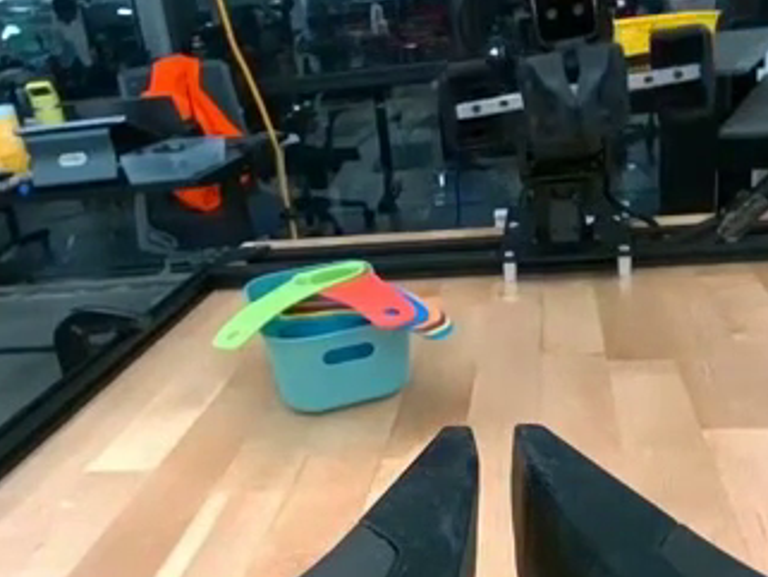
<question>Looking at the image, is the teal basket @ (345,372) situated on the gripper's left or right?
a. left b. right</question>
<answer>a</answer>
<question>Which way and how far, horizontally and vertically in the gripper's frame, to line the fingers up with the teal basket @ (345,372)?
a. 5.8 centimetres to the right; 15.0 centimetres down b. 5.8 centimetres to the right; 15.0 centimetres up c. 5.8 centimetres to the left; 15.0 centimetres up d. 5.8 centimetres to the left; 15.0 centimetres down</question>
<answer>d</answer>
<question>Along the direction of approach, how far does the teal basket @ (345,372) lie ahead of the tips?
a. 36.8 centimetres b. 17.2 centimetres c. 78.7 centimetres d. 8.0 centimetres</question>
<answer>a</answer>
